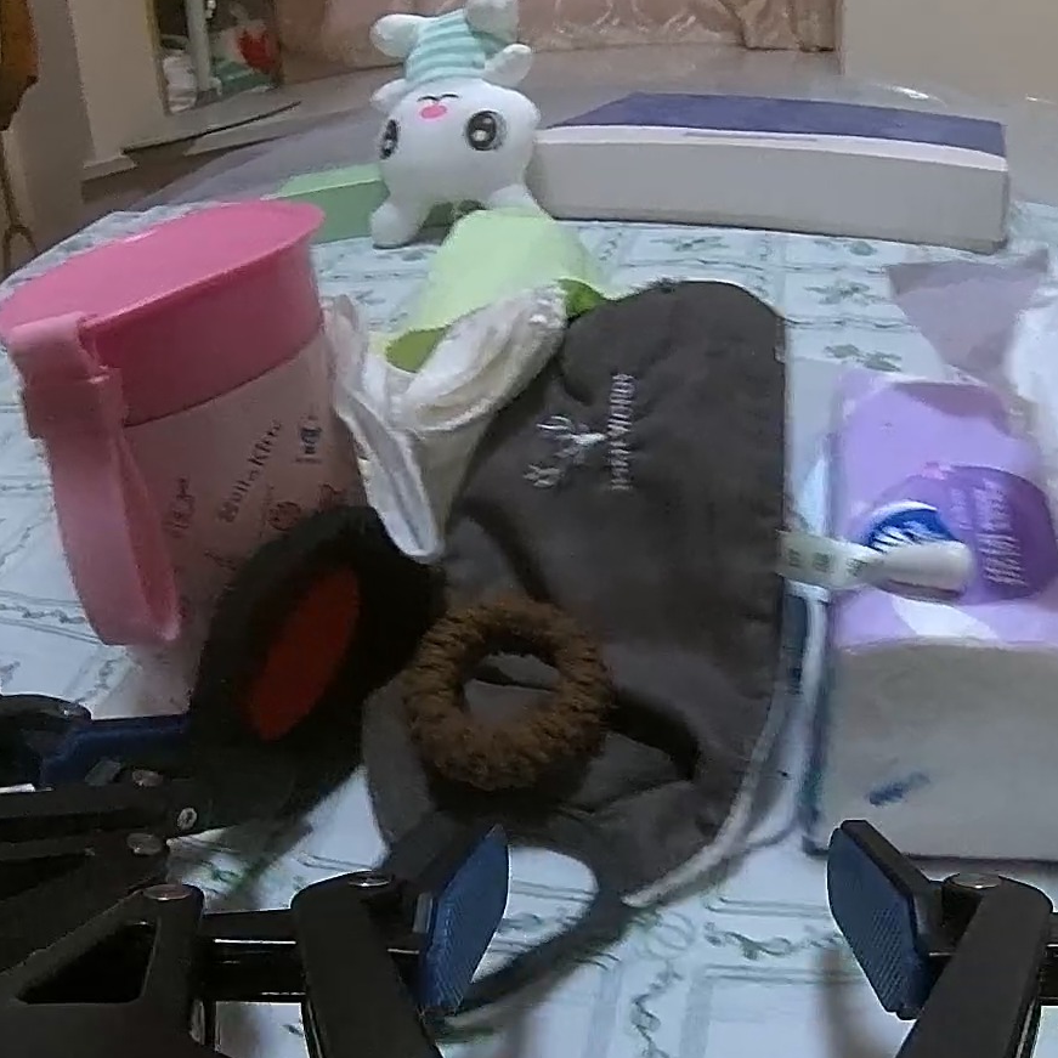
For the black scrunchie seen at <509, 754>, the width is 5 centimeters.
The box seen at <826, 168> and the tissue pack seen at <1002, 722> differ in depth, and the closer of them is the tissue pack.
